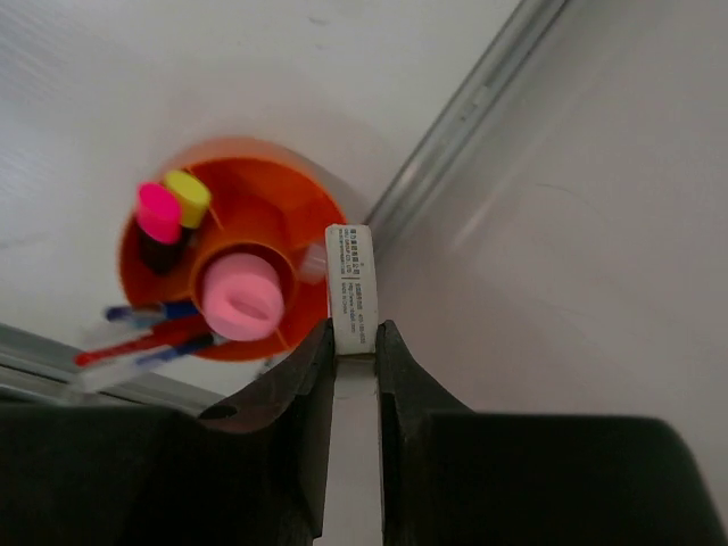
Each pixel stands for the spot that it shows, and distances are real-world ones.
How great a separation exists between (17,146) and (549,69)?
1.358ft

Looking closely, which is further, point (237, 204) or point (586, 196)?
point (237, 204)

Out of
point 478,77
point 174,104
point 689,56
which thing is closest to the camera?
point 689,56

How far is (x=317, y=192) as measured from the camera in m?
0.32

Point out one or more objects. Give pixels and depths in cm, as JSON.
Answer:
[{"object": "pink cap", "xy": [157, 212], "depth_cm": 23.3}, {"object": "yellow cap", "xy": [190, 197], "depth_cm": 24.9}]

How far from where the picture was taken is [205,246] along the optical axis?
26.4 centimetres

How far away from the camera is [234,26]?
1.014 feet

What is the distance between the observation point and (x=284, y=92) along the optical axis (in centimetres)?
33.7

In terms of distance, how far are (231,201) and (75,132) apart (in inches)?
4.69

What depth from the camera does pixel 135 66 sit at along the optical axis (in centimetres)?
30.3

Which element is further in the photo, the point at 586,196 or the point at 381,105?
the point at 381,105

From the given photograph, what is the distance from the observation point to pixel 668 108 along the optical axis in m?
0.27

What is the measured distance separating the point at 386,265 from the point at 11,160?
30.3cm

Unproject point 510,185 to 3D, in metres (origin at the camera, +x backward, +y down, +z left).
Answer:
(-0.357, -0.067, -0.109)

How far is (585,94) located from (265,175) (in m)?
0.25

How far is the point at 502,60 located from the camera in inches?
15.26

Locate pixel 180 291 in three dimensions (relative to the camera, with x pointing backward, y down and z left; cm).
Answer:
(-29.2, 1.4, 12.7)

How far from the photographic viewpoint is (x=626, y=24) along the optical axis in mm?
333
